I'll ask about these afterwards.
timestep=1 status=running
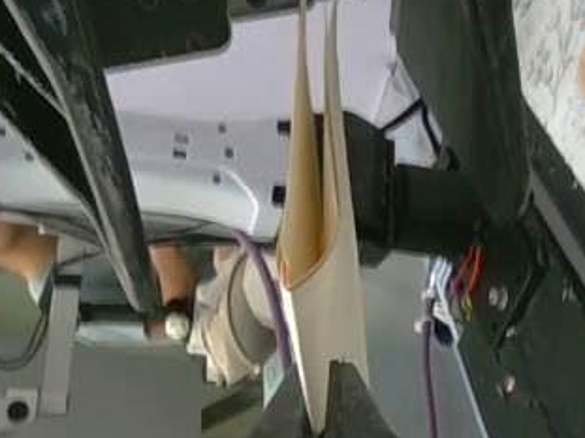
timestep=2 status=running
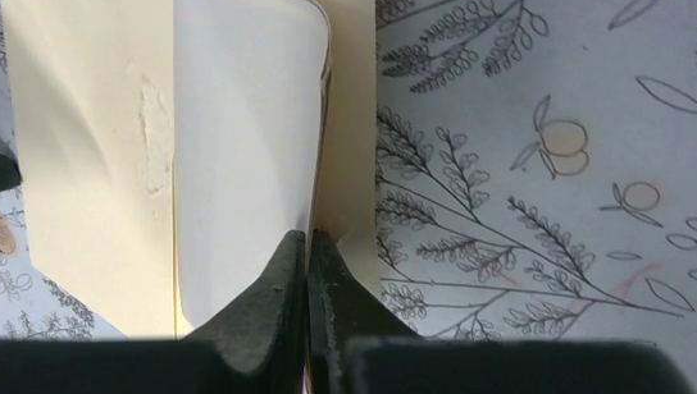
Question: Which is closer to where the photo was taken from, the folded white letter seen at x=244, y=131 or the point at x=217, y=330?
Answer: The point at x=217, y=330.

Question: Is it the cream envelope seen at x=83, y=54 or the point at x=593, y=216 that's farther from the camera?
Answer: The cream envelope seen at x=83, y=54, I'd say.

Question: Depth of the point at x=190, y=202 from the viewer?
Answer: That's 18.5 centimetres.

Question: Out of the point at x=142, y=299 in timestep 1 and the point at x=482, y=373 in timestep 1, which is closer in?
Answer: The point at x=142, y=299 in timestep 1 is closest.

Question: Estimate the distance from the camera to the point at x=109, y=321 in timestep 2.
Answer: 25.4 centimetres or so.

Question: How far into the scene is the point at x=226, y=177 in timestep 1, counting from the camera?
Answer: Roughly 49.9 centimetres.

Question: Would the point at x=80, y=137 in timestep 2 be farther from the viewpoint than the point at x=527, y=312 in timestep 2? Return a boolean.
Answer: true

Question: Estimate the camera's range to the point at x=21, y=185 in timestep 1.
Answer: 48.4 centimetres.

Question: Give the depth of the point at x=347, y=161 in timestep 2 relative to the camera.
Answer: The camera is 15.0 centimetres from the point at x=347, y=161 in timestep 2.

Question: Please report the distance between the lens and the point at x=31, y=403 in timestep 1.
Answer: The point at x=31, y=403 in timestep 1 sits about 87.9 centimetres away.

